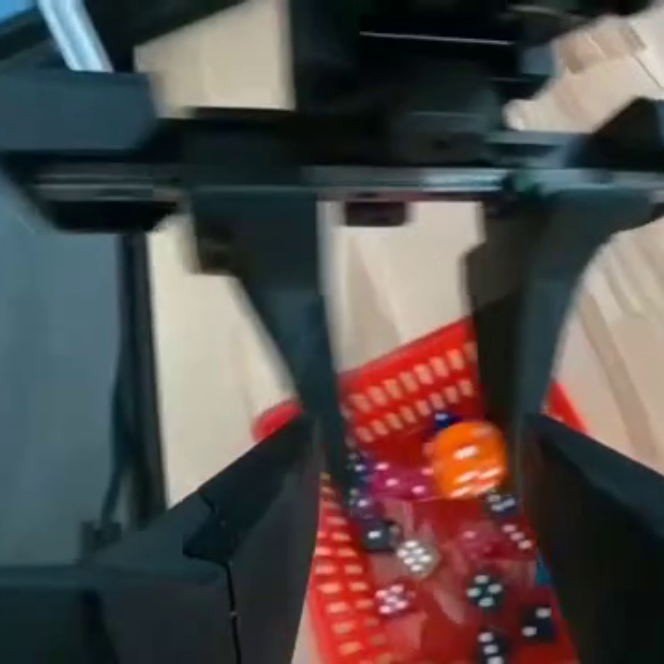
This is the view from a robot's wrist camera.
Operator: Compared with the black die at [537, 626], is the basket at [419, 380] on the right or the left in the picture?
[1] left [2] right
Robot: 1
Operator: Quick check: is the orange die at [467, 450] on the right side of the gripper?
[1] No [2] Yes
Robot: 2
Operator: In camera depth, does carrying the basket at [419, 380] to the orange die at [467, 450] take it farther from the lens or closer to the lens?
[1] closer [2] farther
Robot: 1
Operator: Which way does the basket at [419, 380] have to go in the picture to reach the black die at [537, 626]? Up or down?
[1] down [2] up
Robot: 1
